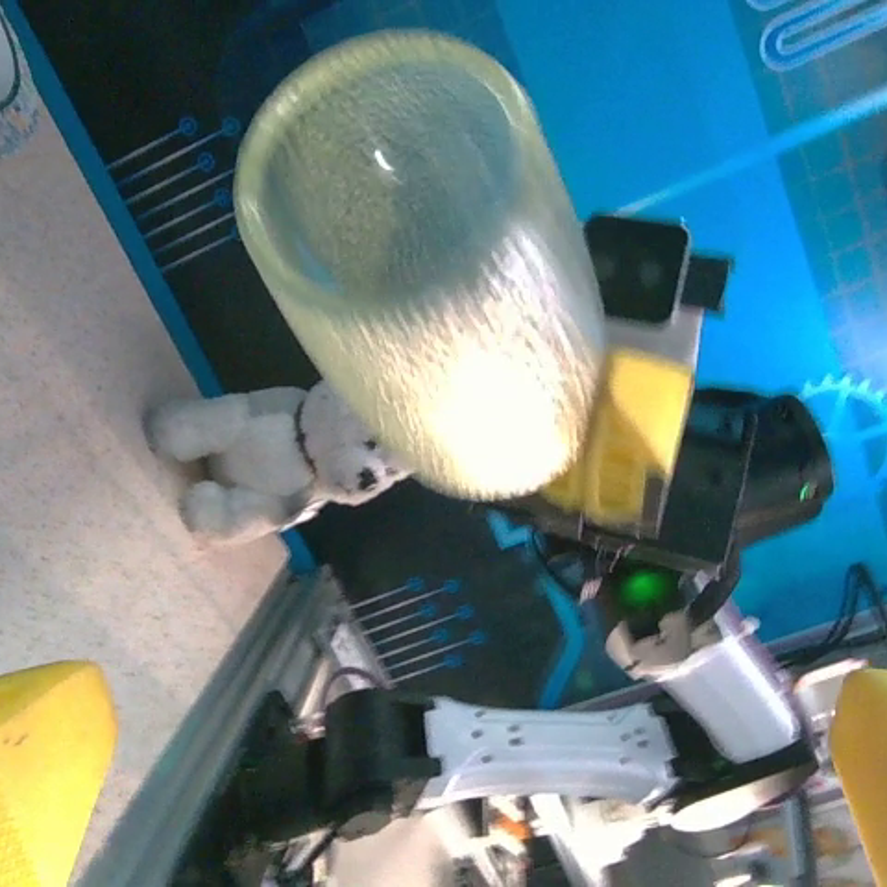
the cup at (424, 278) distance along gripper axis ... 6.5 centimeters
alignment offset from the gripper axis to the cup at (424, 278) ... 0.9 centimeters to the left, 3.9 centimeters up
